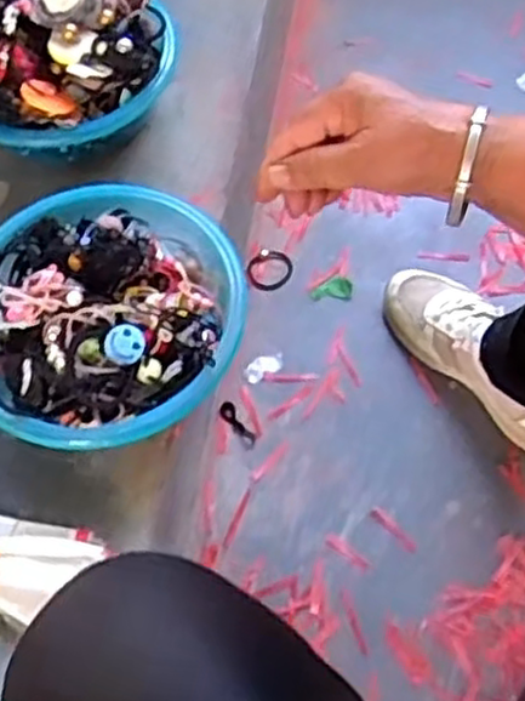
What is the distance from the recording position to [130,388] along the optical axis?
649mm

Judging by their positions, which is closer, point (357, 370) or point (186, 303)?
point (186, 303)

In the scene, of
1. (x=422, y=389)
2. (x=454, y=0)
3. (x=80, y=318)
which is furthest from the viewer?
(x=454, y=0)

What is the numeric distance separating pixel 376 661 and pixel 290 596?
3.72 inches

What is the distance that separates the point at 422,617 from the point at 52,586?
350 mm

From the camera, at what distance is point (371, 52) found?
1.180 meters

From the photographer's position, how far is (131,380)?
0.651 meters

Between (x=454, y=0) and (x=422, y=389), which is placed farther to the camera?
(x=454, y=0)

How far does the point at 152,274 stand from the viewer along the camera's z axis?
716 mm

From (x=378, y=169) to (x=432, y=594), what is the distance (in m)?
0.520

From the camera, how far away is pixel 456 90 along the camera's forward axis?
3.626 ft

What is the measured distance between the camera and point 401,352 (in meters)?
0.944

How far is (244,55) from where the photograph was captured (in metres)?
0.904

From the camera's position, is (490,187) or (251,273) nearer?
(490,187)

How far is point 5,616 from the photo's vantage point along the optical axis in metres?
0.654

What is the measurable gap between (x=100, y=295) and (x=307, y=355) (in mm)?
323

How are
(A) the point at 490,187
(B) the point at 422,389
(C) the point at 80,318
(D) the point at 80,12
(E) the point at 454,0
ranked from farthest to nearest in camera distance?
(E) the point at 454,0, (B) the point at 422,389, (D) the point at 80,12, (C) the point at 80,318, (A) the point at 490,187

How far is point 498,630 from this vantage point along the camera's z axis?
810 mm

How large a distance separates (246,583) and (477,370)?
0.304 metres

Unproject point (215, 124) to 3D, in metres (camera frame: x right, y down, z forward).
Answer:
(-0.048, -0.228, 0.858)

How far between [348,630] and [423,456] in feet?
0.614

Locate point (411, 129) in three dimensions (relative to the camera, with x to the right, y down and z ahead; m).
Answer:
(0.074, -0.109, 0.415)

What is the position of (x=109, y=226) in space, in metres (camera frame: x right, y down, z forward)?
(-0.124, -0.101, 0.702)
